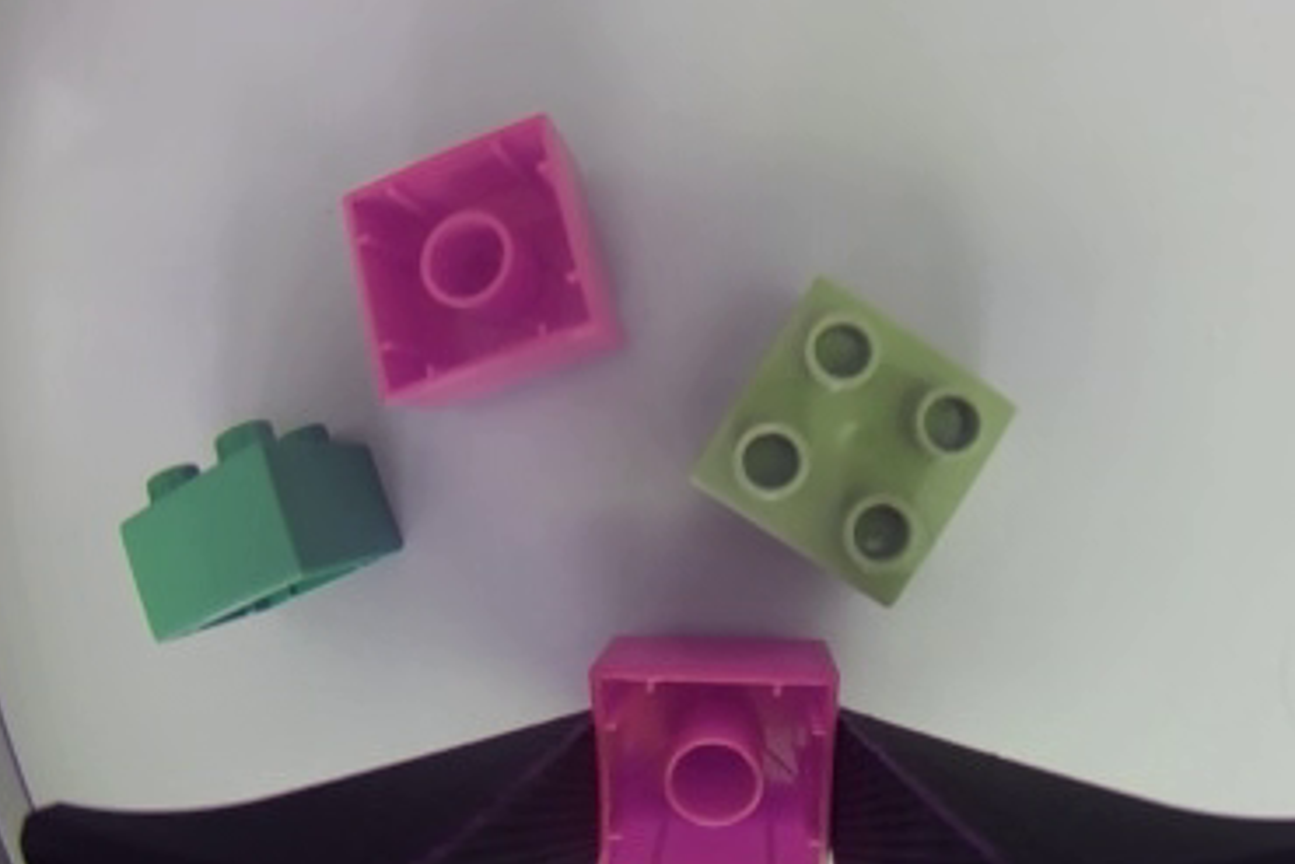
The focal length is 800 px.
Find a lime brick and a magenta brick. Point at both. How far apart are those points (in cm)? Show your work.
Lime brick: at (859, 438), depth ≈ 9.9 cm
Magenta brick: at (715, 743), depth ≈ 9.2 cm
Difference in the image plane ≈ 4.1 cm
Depth difference = 9.9 - 9.2 = 0.7 cm
Total distance = √(difference in the image plane² + depth difference²) = √(4.1² + 0.7²) = 4.2 cm
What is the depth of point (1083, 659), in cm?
11.9
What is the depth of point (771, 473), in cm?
9.9
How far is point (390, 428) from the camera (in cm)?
12.1
